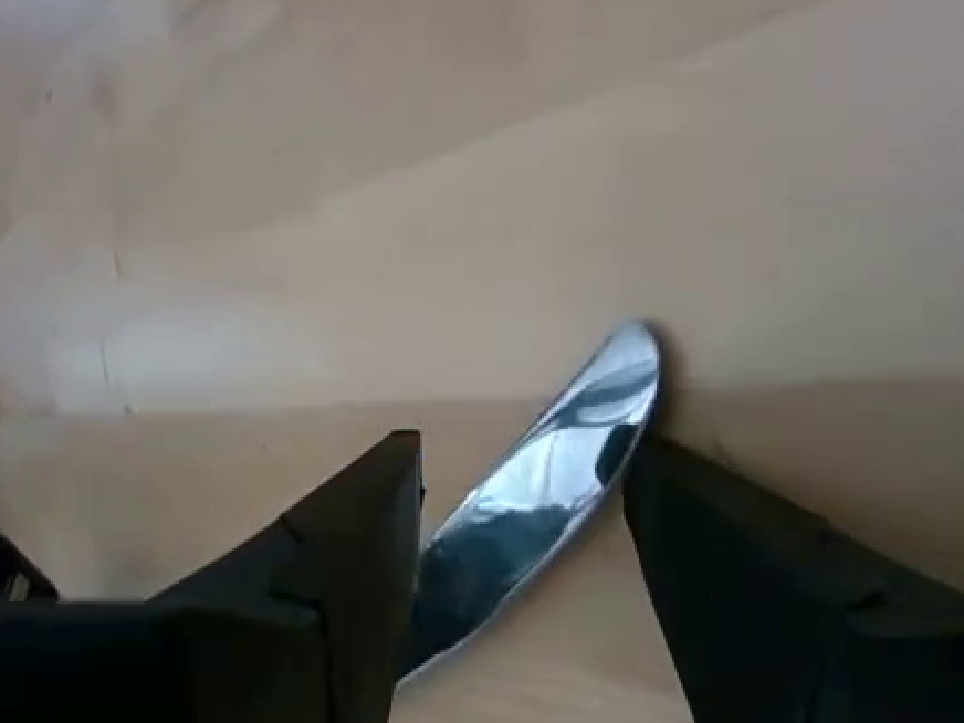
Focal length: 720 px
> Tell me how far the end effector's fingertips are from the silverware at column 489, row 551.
1.7 cm
